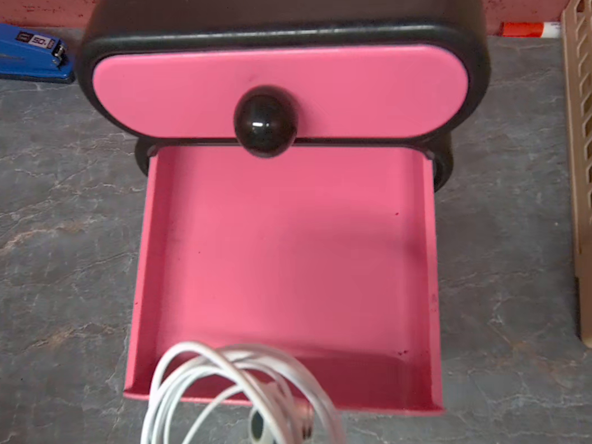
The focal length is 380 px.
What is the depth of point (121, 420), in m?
0.287
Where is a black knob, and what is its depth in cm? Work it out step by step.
Position in the image: (265, 116)
Edge pixels: (234, 122), (296, 122)
Size in the image = 296 − 234 = 62 px
Actual size ≈ 2.8 cm
Distance = focal length × actual size ÷ size in the image = 380 × 2.8 ÷ 62 = 17.2 cm
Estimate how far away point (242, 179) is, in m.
0.255
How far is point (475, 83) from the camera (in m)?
0.165
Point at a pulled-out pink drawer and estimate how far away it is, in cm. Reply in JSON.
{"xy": [287, 247], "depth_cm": 24.9}
